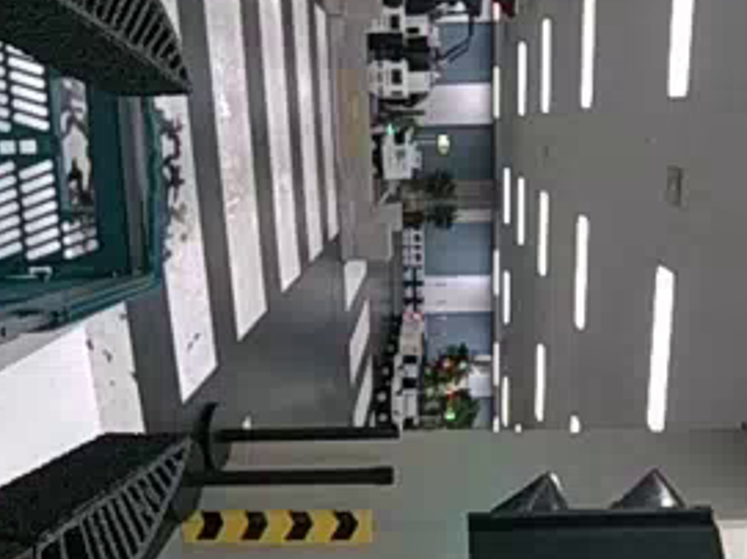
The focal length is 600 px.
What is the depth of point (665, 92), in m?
4.076
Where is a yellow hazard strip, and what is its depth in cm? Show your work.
Pixel: (279, 524)
Edge pixels: (183, 527), (373, 527)
Size in pixels = 373 - 183 = 190 px
Real size ≈ 78.5 cm
Depth = focal length × real size / size in pixels = 600 × 78.5 / 190 = 247.9 cm
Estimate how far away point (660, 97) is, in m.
4.190
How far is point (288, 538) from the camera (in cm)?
241.6
